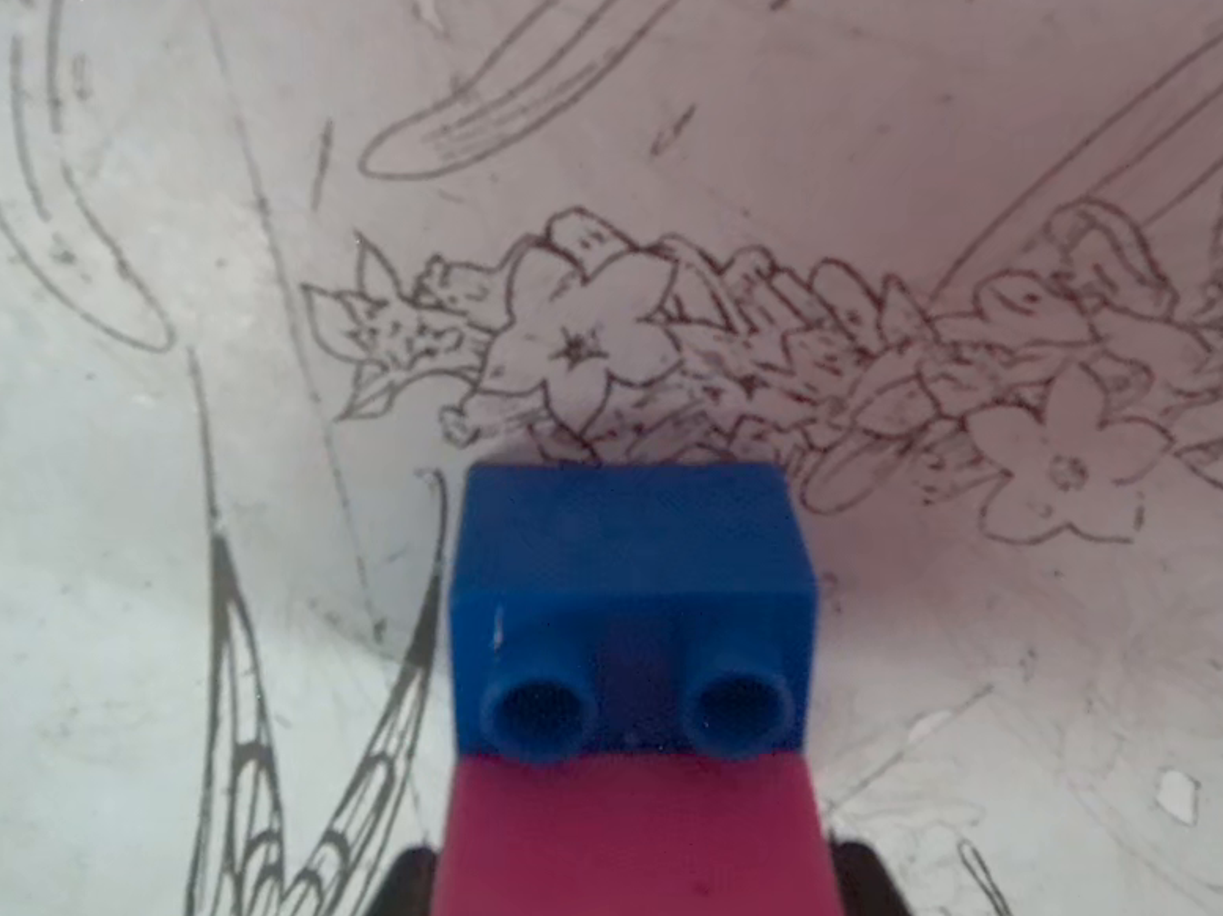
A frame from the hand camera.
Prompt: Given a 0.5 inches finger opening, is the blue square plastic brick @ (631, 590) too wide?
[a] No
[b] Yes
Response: [b]

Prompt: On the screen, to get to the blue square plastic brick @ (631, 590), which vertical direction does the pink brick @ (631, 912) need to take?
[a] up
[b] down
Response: [a]

